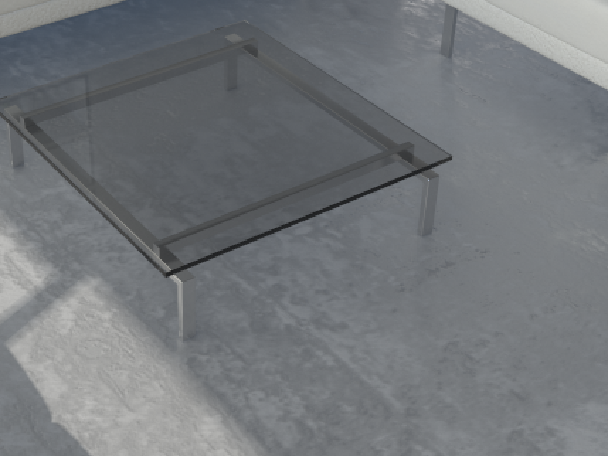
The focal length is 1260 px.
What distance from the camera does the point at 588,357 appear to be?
2.54 metres

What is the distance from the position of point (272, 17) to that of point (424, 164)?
111 centimetres

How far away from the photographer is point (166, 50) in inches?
122

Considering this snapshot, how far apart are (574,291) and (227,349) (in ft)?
2.45

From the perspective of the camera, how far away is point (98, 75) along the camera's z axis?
9.77 feet

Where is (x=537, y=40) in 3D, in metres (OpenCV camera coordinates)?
(0.57, -0.46, 3.19)

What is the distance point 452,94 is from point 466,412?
1.17 meters

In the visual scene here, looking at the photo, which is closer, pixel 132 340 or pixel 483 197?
pixel 132 340

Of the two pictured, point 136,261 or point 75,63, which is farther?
point 75,63

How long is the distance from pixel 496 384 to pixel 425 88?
112cm

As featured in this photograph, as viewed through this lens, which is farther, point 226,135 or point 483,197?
point 483,197

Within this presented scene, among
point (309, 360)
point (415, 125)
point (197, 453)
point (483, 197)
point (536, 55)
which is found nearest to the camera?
point (197, 453)

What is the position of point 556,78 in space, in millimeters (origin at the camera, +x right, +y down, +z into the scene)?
(660, -396, 3429)

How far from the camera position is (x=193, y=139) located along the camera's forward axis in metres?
2.77

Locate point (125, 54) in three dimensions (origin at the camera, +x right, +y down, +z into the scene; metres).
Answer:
(-0.49, -0.48, 3.45)

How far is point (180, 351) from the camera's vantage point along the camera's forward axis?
2.49 metres

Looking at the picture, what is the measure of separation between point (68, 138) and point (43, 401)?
66cm

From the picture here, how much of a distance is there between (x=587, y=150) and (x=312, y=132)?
2.44ft

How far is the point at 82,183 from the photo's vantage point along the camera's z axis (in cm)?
261

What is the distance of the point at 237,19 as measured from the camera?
364cm

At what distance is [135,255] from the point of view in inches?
108

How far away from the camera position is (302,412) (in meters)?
2.37

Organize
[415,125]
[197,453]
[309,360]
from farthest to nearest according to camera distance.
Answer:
[415,125]
[309,360]
[197,453]
